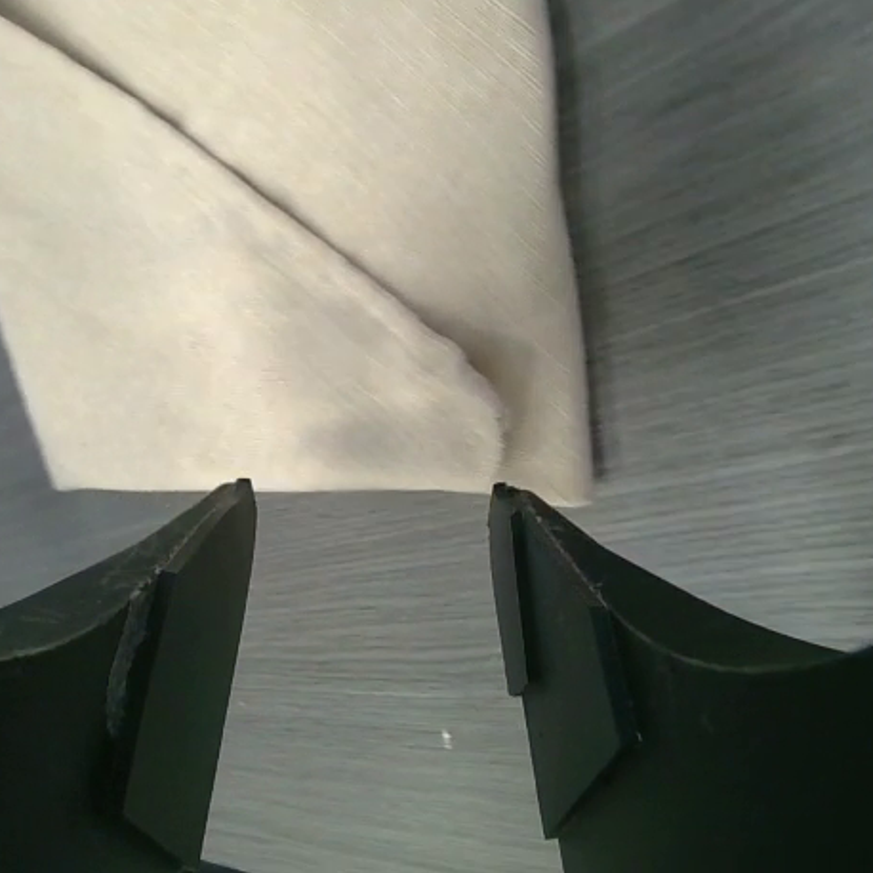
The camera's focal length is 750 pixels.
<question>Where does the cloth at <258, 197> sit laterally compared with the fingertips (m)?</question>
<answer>0.036 m to the left</answer>
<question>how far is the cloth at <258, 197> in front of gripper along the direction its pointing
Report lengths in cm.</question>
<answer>11.1 cm</answer>
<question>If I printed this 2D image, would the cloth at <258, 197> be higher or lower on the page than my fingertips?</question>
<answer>higher</answer>
